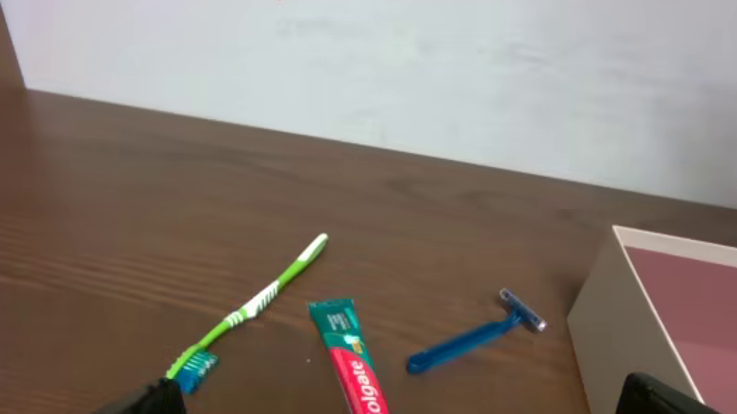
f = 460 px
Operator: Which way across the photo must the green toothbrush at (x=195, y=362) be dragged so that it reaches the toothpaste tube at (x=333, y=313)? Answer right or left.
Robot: right
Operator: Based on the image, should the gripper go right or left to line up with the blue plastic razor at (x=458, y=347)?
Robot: right
